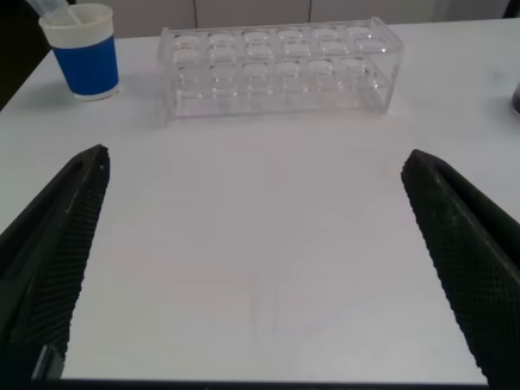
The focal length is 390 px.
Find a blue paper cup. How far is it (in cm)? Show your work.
Position in the image: (81, 43)
Opposite edges: (59, 64), (114, 41)
Apparent span = sqrt((114 - 59)**2 + (64 - 41)**2) = 60 px
Actual span ~ 6.6 cm
Depth = focal length * actual span / apparent span = 390 * 6.6 / 60 = 42.9 cm
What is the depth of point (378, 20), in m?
0.40
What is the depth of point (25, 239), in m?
0.08
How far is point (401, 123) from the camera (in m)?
0.39
